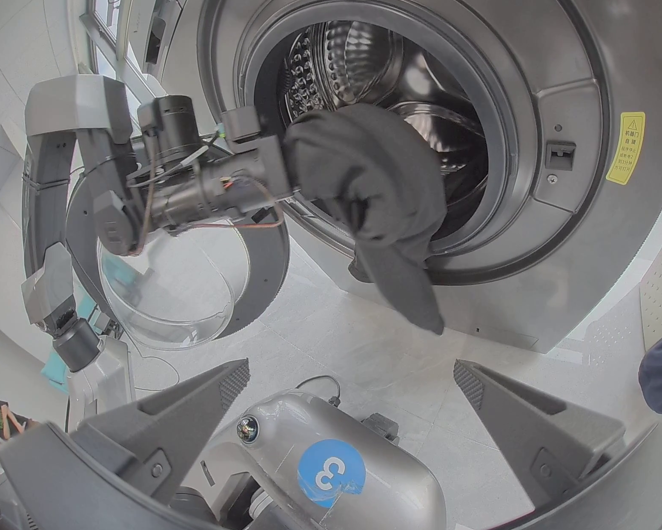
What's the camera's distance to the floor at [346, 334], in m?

roughly 0.639 m

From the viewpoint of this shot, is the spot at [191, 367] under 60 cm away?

no

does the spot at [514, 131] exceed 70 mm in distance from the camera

yes

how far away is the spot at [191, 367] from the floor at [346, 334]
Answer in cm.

roughly 80.3 cm

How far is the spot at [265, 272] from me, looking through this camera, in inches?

roughly 17.5 in

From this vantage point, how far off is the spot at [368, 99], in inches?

roughly 16.1 in

